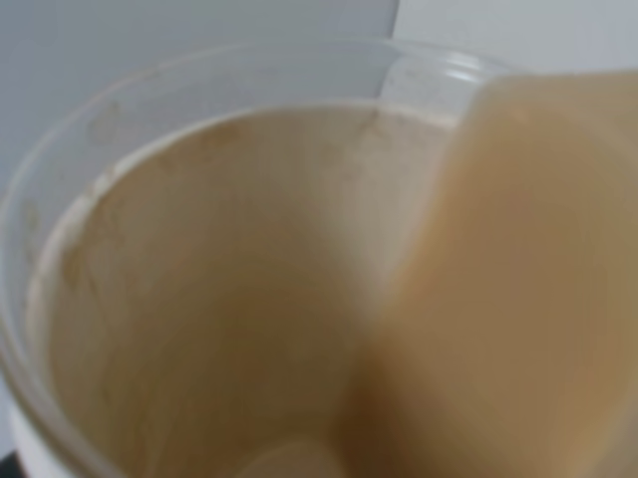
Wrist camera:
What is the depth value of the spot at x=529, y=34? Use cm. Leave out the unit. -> 27.9
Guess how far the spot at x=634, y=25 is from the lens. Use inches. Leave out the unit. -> 8.7
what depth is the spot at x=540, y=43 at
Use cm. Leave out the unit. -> 27.2
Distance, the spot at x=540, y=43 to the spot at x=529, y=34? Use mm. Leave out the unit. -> 10
